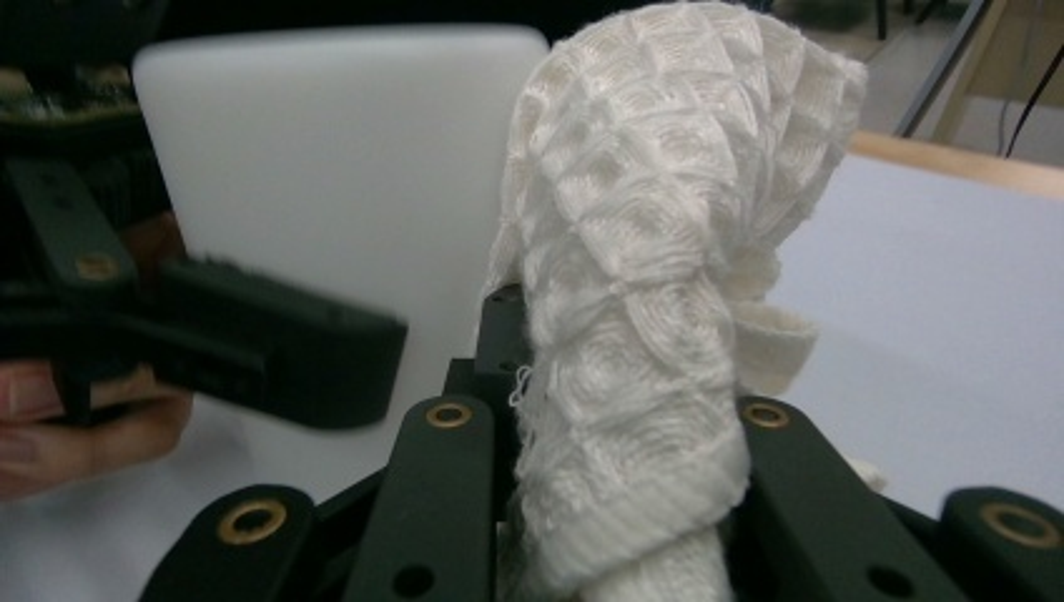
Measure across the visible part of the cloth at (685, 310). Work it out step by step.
Actual span: about 6.4 cm
Edges: (489, 271), (811, 336)
Span in the image = sqrt((811 - 489)^2 + (336 - 271)^2) = 328 px
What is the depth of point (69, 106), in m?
0.118
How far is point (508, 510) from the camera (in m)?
0.073
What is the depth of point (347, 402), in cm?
9.7
